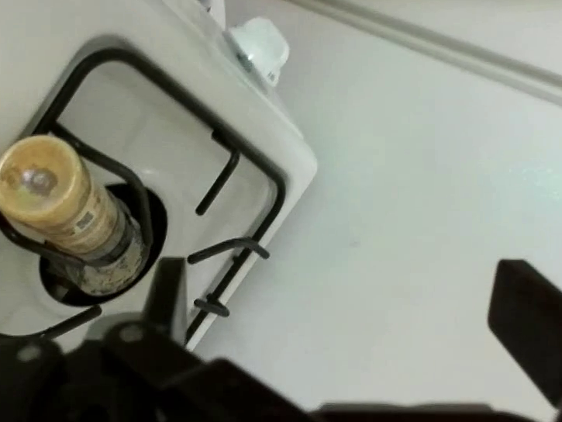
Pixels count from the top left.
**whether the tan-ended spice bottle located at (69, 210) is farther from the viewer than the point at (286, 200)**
No

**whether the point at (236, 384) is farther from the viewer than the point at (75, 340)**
No

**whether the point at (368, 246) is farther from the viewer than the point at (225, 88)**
Yes

